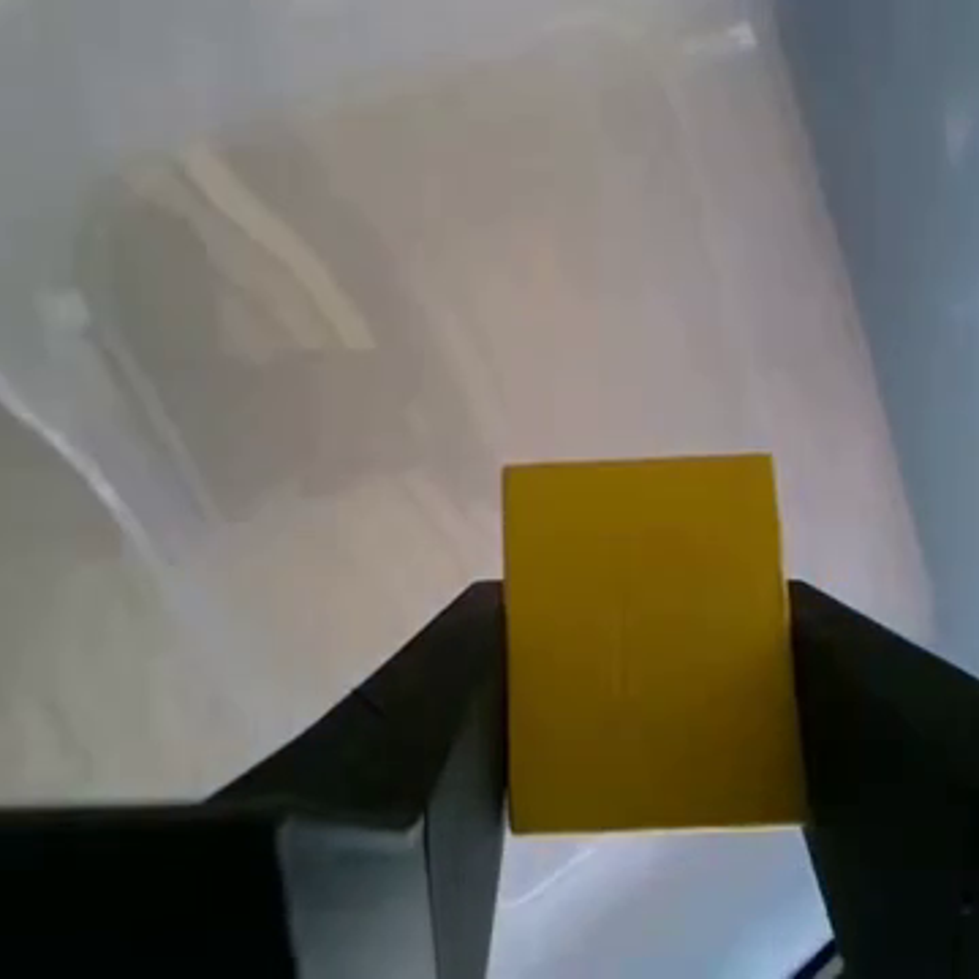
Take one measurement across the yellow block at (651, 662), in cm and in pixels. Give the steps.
Actual size ~ 3.7 cm
Endpoints: (644, 461), (658, 831)
Apparent size = sqrt((658 - 644)**2 + (831 - 461)**2) = 370 px
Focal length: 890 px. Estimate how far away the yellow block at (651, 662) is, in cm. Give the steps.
Distance = focal length * actual size / apparent size = 890 * 3.7 / 370 = 8.9 cm
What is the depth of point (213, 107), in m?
0.147
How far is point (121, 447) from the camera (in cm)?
15.0
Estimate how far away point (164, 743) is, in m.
0.163
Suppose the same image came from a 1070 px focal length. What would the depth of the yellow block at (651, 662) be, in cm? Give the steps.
Distance = focal length * actual size / apparent size = 1070 * 3.7 / 370 = 10.7 cm
